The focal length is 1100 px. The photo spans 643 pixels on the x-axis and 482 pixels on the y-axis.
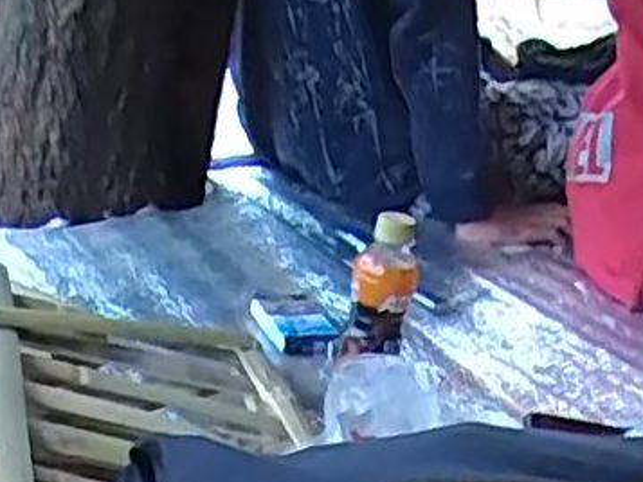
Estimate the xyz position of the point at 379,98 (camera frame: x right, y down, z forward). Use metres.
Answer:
(0.066, -0.164, 1.270)

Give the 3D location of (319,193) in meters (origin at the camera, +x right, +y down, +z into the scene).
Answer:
(-0.002, -0.060, 1.385)

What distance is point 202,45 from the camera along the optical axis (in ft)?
4.141

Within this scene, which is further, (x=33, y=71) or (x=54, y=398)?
(x=33, y=71)

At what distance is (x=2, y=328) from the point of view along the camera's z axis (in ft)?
2.336

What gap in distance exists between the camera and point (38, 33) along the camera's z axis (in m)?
1.125

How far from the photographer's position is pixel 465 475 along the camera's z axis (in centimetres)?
37.7

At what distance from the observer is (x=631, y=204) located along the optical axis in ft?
3.919

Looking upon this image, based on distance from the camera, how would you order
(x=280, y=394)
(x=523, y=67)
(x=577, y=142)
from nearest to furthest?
1. (x=280, y=394)
2. (x=577, y=142)
3. (x=523, y=67)

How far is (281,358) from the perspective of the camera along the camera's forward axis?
3.053 ft

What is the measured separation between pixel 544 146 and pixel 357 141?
23.7 centimetres

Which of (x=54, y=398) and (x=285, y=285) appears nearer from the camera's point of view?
(x=54, y=398)

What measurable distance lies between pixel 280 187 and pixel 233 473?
1040 mm

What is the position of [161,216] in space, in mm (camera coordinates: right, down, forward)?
(-174, -26, 1201)

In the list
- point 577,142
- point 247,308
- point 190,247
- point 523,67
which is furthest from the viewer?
point 523,67

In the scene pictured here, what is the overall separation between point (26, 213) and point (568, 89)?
676 mm

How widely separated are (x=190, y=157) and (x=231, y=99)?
0.709ft

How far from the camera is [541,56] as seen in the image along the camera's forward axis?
58.11 inches

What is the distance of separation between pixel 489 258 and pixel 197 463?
2.969ft

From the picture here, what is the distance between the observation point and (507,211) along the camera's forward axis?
4.396 feet

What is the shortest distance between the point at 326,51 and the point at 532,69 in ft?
1.112

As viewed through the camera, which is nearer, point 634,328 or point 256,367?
point 256,367

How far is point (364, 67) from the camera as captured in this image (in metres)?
1.260
